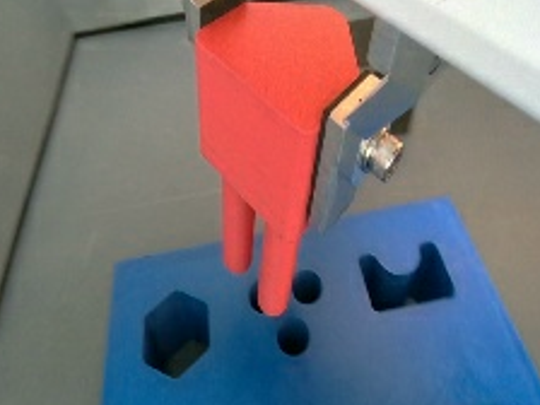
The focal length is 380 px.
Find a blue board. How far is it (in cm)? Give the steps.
Location: (396, 362)
Edges: (107, 366), (531, 366)
Size in the image = 531 - 107 = 424 px
Actual size ≈ 23.0 cm
Distance from the camera = focal length · actual size / size in the image = 380 · 23.0 / 424 = 20.6 cm
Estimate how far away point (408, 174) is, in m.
0.337
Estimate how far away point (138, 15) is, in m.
0.502
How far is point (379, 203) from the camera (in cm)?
32.4
